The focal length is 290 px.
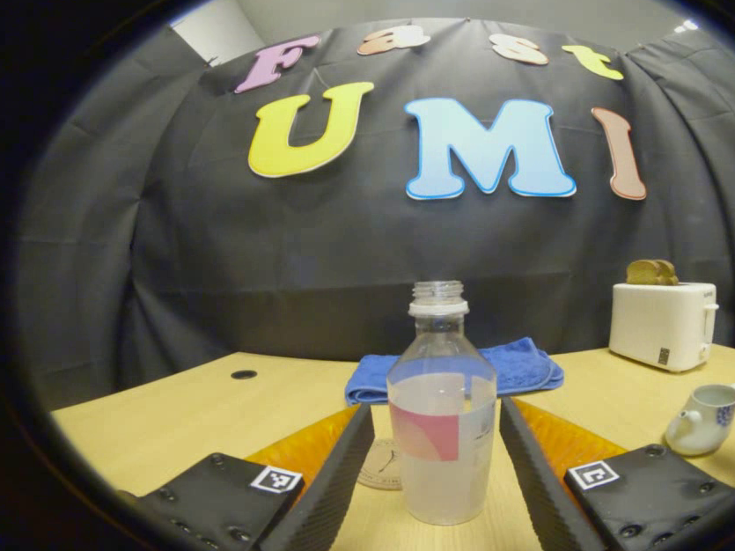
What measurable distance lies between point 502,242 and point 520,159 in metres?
0.224

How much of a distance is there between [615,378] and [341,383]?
489 millimetres

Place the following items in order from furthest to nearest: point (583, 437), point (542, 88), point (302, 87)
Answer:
point (302, 87), point (542, 88), point (583, 437)

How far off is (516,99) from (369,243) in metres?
0.555

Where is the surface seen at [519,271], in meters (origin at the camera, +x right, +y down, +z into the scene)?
(0.303, -0.011, 0.504)

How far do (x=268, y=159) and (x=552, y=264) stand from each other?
727 mm

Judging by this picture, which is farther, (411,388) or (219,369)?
(219,369)

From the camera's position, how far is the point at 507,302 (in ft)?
1.676

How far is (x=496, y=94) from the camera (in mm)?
513

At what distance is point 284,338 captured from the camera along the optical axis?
2.080 feet

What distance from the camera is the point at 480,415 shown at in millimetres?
123

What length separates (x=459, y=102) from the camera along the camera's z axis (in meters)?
0.535

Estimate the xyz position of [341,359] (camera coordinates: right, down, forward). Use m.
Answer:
(-0.065, 0.211, 0.605)

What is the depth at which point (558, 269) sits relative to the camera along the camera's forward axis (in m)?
0.483

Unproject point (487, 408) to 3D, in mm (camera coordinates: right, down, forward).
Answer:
(61, 82, 125)

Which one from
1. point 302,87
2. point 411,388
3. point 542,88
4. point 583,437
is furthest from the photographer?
point 302,87

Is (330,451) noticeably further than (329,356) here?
No

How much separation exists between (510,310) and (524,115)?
53.2 centimetres

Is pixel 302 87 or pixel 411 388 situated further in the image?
pixel 302 87

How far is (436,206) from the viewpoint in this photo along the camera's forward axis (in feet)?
1.781

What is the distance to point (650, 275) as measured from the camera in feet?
1.046

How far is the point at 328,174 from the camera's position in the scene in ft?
1.962

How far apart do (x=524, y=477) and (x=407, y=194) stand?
0.564 m
